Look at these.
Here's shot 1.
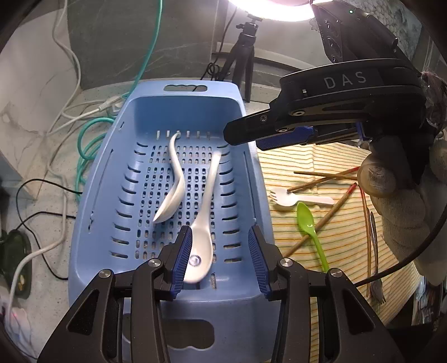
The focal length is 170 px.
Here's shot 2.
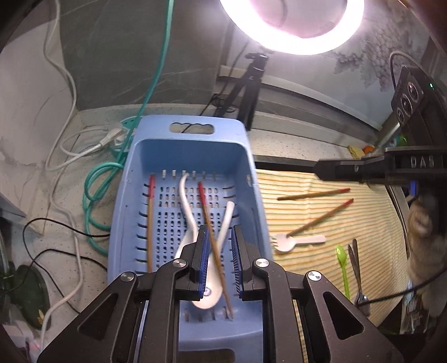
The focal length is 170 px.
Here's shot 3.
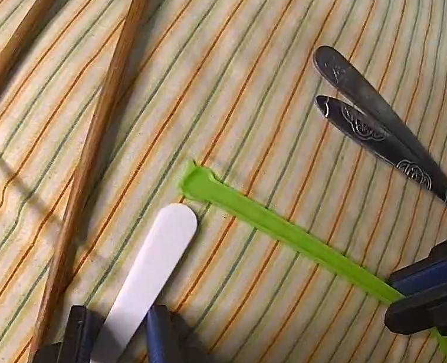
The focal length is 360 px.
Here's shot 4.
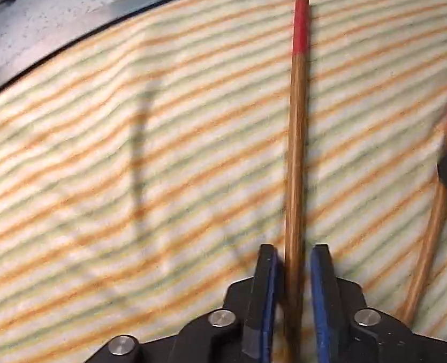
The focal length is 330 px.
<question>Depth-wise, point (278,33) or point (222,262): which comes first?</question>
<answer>point (222,262)</answer>
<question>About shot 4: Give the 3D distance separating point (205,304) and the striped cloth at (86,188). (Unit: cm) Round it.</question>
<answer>Close to 7 cm.</answer>
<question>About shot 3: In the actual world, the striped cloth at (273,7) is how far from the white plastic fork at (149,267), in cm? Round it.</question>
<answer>Estimated: 12 cm.</answer>
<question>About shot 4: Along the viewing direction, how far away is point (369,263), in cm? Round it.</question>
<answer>The depth is 12 cm.</answer>
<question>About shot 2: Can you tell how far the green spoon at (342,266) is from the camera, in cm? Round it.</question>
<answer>Around 22 cm.</answer>
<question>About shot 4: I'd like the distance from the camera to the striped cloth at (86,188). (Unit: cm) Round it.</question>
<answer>Estimated at 13 cm.</answer>
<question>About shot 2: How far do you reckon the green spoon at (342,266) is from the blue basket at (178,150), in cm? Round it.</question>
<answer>About 34 cm.</answer>
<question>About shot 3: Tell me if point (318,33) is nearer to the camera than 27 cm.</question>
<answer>yes</answer>
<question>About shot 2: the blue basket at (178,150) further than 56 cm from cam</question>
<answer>no</answer>
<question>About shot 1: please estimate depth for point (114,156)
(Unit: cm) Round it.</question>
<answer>It's roughly 18 cm from the lens.</answer>
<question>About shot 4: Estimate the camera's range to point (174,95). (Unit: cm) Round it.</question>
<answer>I'd say 14 cm.</answer>
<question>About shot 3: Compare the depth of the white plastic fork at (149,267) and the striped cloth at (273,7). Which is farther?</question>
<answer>The striped cloth is the more distant one.</answer>
